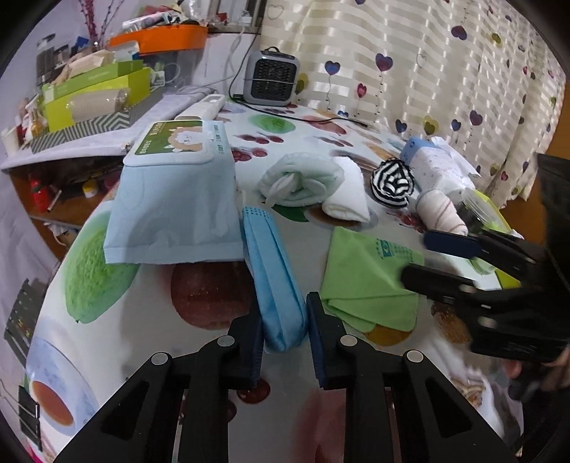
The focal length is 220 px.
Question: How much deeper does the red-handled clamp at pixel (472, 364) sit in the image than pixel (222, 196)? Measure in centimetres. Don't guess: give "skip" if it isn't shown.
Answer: skip

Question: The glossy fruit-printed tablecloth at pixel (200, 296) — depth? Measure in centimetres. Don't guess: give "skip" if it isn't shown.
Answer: About 13.5 centimetres.

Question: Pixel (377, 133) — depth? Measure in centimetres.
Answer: About 46.9 centimetres.

